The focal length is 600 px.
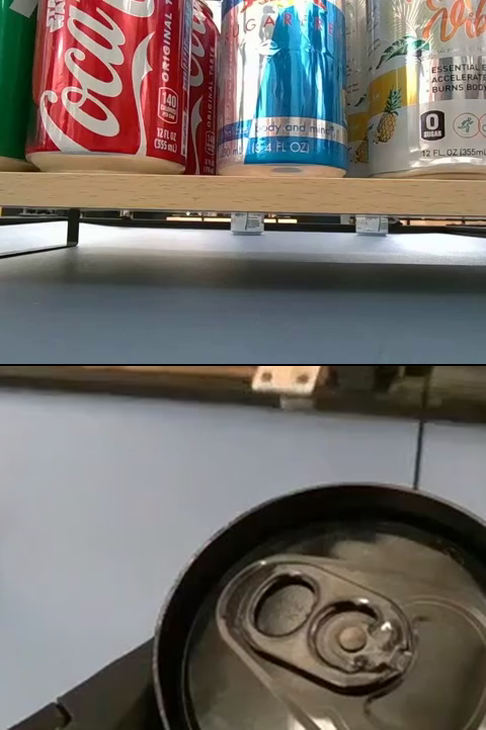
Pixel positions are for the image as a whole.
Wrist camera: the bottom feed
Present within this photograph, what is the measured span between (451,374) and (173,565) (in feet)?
0.86

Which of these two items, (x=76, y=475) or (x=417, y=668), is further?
(x=76, y=475)

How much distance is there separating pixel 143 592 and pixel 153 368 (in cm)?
22.8

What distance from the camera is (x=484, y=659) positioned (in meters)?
0.08

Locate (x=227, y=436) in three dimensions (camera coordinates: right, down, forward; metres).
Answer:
(-0.011, -0.088, 0.477)

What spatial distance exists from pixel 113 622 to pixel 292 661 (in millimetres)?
314

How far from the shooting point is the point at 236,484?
0.44m

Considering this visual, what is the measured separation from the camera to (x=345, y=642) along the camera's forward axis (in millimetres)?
85

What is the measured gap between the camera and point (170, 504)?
44.0 cm

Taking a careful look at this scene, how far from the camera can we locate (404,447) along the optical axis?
44.1 cm

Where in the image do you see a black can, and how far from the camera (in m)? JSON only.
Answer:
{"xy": [355, 668], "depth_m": 0.082}

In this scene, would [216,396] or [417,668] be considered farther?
[216,396]

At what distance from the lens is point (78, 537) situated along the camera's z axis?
0.43 meters

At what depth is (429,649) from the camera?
84 mm

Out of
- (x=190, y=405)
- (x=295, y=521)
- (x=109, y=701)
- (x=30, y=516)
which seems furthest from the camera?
(x=190, y=405)

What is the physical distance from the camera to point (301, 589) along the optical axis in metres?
0.09

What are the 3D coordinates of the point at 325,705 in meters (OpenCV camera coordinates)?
(0.011, 0.022, 0.082)
